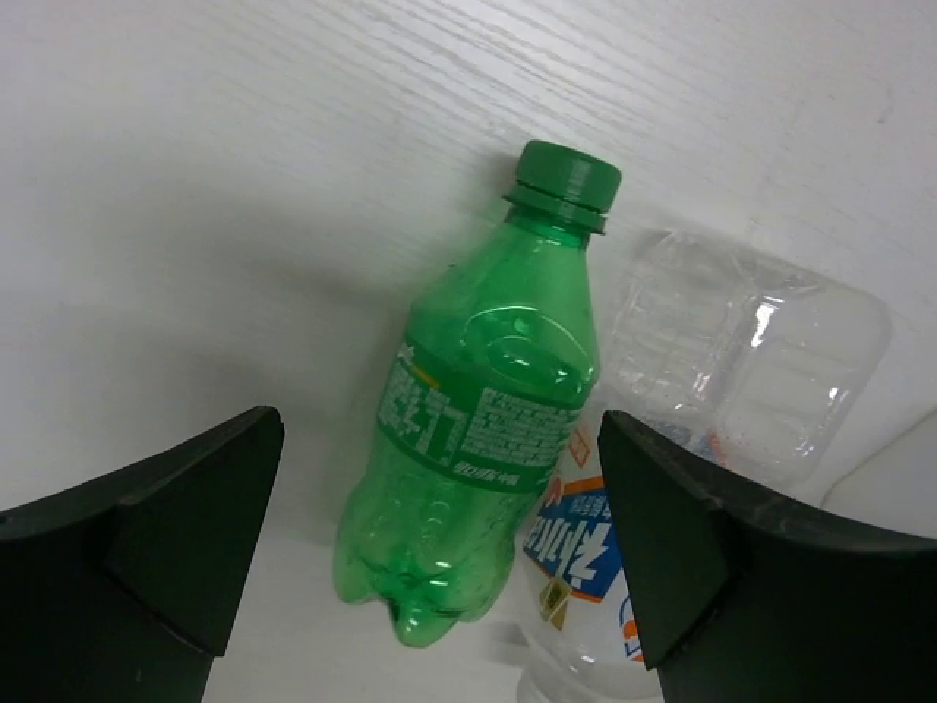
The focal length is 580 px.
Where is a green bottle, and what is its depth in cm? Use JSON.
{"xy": [495, 366], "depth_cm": 15.3}
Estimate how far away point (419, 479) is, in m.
0.167
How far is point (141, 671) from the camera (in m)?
0.088
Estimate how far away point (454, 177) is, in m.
0.187
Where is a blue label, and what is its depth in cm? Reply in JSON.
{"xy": [571, 542], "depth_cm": 19.7}
